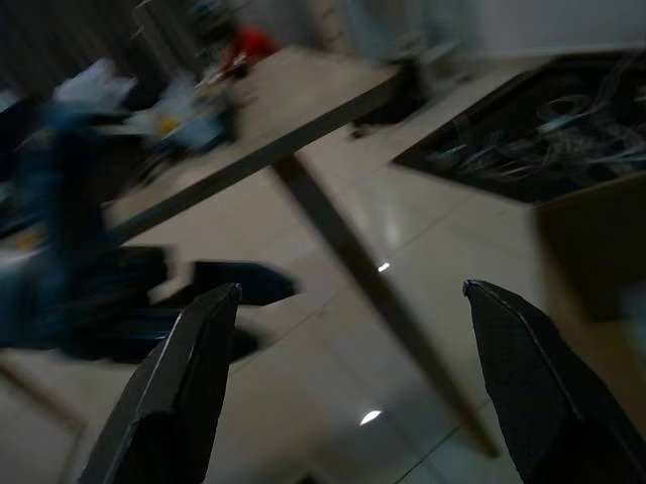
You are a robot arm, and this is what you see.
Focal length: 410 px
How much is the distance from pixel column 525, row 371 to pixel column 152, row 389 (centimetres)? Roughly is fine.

It's about 7 centimetres.

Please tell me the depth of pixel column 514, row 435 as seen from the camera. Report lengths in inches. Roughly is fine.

Around 3 inches.

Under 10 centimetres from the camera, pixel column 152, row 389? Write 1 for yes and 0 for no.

1

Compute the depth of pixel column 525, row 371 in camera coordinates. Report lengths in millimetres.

I'd estimate 77 millimetres.

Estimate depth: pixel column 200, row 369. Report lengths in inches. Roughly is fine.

Around 3 inches.

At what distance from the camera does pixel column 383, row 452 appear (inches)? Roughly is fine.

That's 32 inches.

